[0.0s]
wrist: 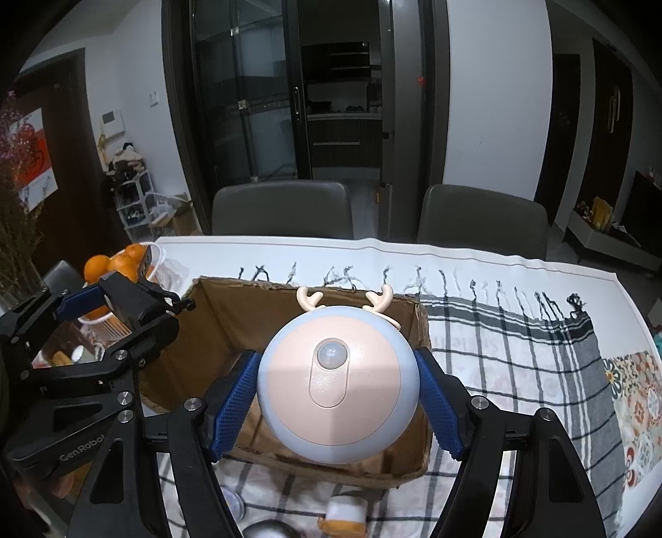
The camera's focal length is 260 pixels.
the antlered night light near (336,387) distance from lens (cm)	8.6
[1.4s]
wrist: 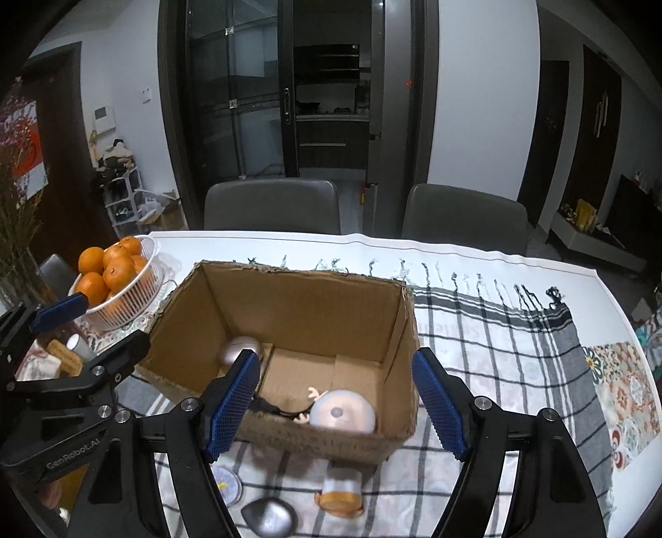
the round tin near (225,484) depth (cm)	19.2
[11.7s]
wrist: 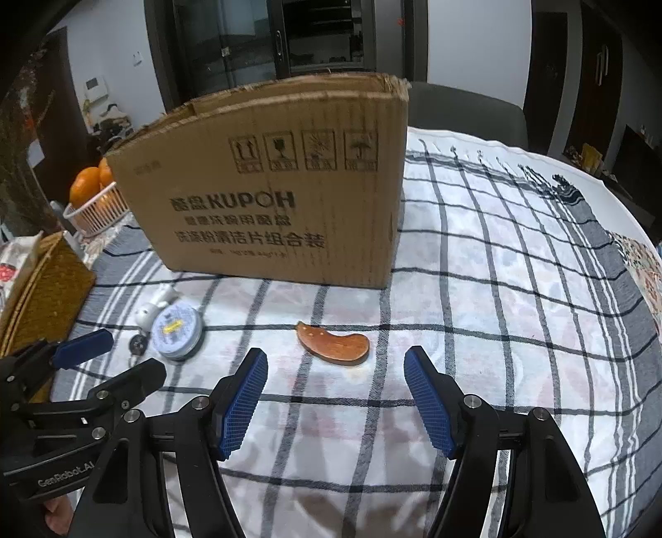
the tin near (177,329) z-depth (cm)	17.4
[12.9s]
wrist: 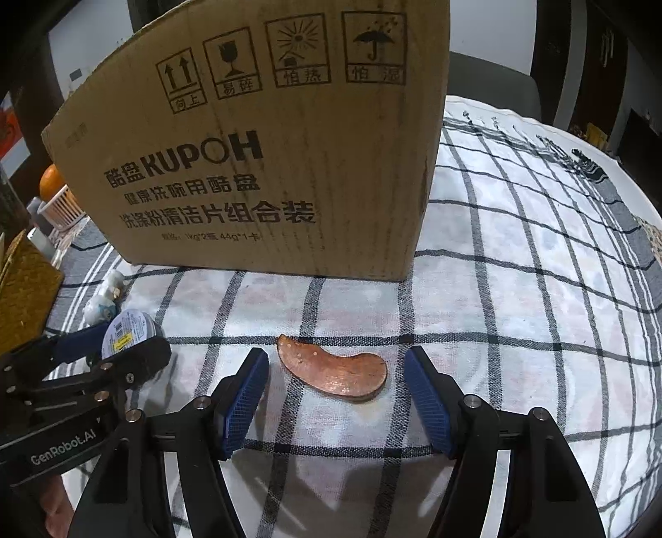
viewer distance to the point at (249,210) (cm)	10.7
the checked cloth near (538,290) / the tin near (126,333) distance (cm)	26.9
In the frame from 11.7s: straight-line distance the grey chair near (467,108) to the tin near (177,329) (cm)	71.2
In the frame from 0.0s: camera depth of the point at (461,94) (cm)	82.3
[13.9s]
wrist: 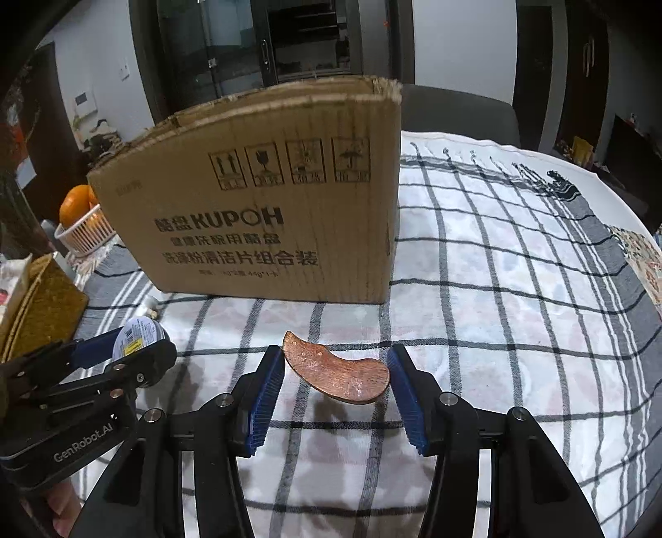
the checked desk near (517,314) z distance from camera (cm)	17.6
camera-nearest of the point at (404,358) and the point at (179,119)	point at (404,358)
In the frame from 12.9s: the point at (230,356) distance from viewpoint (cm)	12.7
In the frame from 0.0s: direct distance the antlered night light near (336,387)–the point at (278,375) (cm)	2.3
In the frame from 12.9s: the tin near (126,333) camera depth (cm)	11.8
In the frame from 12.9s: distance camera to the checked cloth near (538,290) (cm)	13.2
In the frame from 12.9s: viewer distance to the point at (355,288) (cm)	14.5
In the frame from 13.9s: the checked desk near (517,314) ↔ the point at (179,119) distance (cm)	39.5
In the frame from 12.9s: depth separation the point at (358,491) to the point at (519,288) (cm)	4.8
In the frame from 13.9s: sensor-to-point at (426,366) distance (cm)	16.1
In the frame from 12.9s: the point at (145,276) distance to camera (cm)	16.5
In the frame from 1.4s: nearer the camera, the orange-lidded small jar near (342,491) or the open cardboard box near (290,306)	orange-lidded small jar
